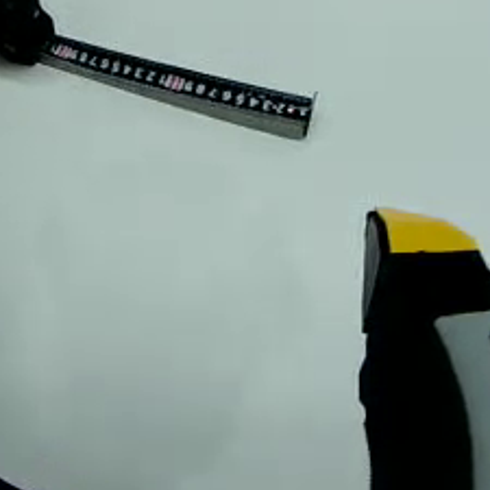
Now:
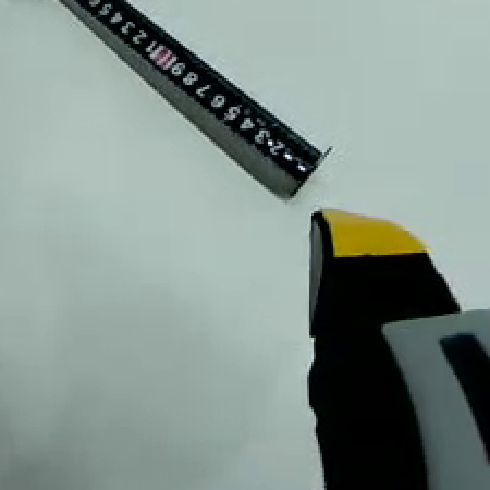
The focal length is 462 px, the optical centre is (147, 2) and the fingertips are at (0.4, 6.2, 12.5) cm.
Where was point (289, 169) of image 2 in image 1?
[296, 117]
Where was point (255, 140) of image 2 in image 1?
[264, 109]
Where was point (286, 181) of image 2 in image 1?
[296, 127]
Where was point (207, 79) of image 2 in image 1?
[212, 84]
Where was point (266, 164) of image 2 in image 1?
[277, 122]
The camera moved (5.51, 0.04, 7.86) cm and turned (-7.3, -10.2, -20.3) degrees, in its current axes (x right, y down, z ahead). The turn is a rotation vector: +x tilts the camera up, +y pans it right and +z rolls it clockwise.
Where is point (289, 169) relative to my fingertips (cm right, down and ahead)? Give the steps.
Match in image 1: (296, 117)
Lens distortion: too large to triangulate
Depth ≈ 20.6 cm
Right of the camera ≈ 6.9 cm
Down from the camera ≈ 8.1 cm
Offset = (right, down, depth) - fingertips = (6.9, 8.1, 20.6) - (0.4, 6.2, 12.5) = (6.5, 1.9, 8.1) cm
Would the fingertips close on that exact spot? no
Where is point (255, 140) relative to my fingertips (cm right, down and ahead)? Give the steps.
Match in image 1: (264, 109)
Lens distortion: small
Corrected for the turn = (264, 109) rotated by (7.3, 10.2, 20.3) degrees = (314, 103)
Disparity in x = 314 - 255 = 59 px
Pixels from centre = 314 - 147 = 167 px
Depth = (focal length · move right - pixels from centre · move ahead) / disparity = (462 · 5.51 - 167 · 7.86) / 59 = (2545.62 - 1312.62) / 59 = 1233 / 59 = 20.9 cm
Right of the camera ≈ 5.2 cm
Down from the camera ≈ 6.6 cm
Offset = (right, down, depth) - fingertips = (5.2, 6.6, 20.9) - (0.4, 6.2, 12.5) = (4.8, 0.4, 8.4) cm
Would the fingertips close on that exact spot? no
